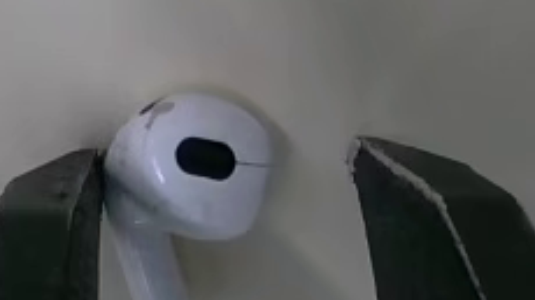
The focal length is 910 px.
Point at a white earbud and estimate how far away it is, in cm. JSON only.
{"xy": [191, 180], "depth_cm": 9.9}
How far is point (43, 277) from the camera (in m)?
0.071
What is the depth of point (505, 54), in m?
0.108
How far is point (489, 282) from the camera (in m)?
0.067
